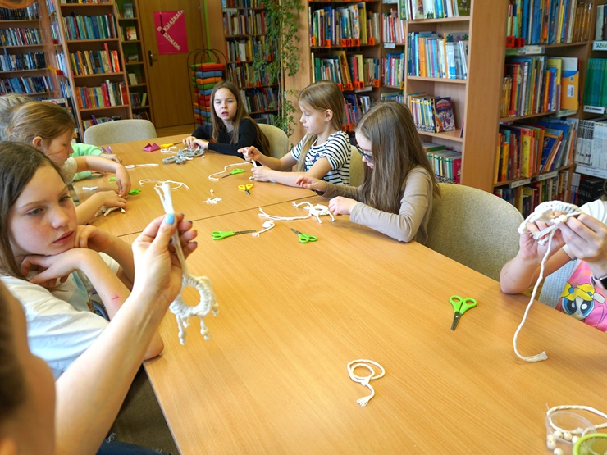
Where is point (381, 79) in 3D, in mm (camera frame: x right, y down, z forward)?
(746, -1422, 4484)

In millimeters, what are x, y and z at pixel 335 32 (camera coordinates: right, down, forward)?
(297, -1794, 4277)

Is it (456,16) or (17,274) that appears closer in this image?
(17,274)

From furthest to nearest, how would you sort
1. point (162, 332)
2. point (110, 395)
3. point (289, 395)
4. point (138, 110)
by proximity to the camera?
point (138, 110), point (162, 332), point (289, 395), point (110, 395)

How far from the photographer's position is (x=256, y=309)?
1189 millimetres

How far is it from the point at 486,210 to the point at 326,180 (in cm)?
104

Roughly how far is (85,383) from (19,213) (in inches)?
27.0

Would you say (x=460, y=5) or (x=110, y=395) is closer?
(x=110, y=395)

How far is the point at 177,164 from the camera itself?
8.94 ft

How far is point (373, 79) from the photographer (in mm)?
4484

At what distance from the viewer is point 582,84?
3.25 meters

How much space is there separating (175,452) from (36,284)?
0.97 meters

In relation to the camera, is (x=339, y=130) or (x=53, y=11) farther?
(x=53, y=11)

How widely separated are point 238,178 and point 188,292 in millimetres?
1189

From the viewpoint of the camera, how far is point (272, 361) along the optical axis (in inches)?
39.0

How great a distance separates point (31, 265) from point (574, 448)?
1285mm

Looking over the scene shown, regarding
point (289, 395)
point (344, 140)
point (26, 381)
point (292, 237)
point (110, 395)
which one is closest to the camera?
point (26, 381)

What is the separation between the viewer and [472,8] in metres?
2.66

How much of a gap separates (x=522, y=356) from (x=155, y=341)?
0.78m

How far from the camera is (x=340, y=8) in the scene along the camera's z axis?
4258 mm

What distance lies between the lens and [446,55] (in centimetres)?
304

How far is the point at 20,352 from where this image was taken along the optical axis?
0.39 metres

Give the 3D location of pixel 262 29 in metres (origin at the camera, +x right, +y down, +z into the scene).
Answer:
(-0.56, -2.75, 6.45)
